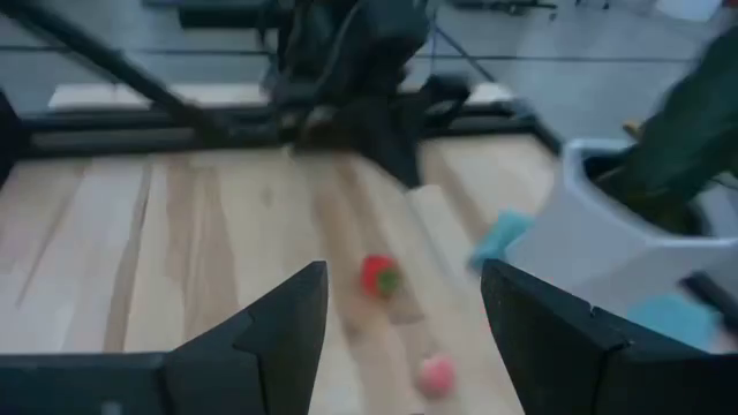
Not the length, the width: how wide is the red strawberry?
Answer: It's about 0.036 metres across.
i need the depth for the teal cloth seen at (x=511, y=226)
Answer: It's roughly 0.444 metres from the lens.
How far does the camera sit from the red strawberry?
Answer: Looks like 0.348 metres.
Distance between the red strawberry seen at (x=381, y=271) and the teal cloth seen at (x=511, y=226) please
Answer: Around 0.188 metres.
